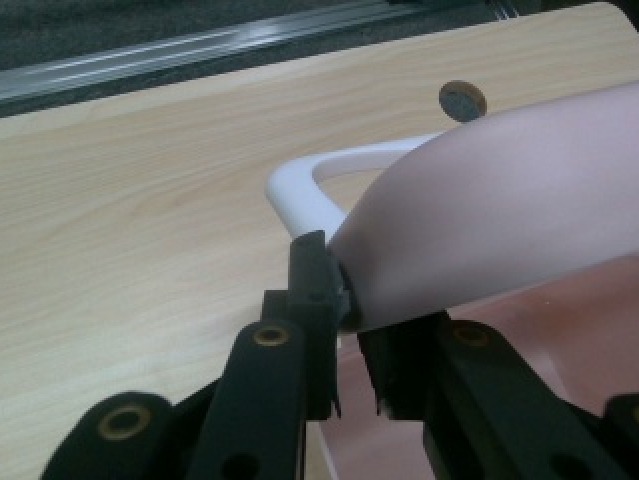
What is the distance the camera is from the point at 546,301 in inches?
13.27

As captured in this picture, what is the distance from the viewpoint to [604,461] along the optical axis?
0.165 ft

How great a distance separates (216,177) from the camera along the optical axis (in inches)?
14.06

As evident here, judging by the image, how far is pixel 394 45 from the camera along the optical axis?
433 millimetres

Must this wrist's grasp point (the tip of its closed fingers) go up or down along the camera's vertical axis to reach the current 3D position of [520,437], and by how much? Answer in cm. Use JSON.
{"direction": "down", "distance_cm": 1.6}

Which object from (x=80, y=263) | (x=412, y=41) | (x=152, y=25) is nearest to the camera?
(x=80, y=263)

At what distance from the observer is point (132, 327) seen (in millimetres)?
309

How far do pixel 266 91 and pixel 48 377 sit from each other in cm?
28.7

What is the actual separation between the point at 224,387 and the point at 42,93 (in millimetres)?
1271

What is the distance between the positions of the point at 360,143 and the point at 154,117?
181 millimetres

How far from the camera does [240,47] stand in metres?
1.208

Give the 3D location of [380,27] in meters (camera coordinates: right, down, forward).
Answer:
(0.189, -0.664, 1.357)

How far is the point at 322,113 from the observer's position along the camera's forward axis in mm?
394

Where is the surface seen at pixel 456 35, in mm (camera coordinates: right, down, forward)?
(141, -211, 451)

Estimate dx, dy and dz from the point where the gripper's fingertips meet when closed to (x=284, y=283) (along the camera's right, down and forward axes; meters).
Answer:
(-0.033, 0.026, 0.225)

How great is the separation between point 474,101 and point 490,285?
423 mm

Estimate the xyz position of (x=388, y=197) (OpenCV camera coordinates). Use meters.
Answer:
(0.012, -0.007, 0.074)

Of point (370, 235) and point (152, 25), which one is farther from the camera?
point (152, 25)

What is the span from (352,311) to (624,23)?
0.589 m

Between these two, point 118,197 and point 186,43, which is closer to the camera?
point 118,197

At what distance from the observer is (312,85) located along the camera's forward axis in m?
0.402

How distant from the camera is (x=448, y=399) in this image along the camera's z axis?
7.4 centimetres

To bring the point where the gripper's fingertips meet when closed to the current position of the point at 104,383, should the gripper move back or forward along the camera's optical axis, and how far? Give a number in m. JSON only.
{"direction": "forward", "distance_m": 0.180}

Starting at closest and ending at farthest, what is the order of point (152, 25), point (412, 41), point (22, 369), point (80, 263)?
point (22, 369) < point (80, 263) < point (412, 41) < point (152, 25)

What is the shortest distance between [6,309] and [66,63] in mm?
1022

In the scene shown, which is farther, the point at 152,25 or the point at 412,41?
the point at 152,25

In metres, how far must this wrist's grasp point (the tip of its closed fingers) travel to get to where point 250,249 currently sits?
0.237
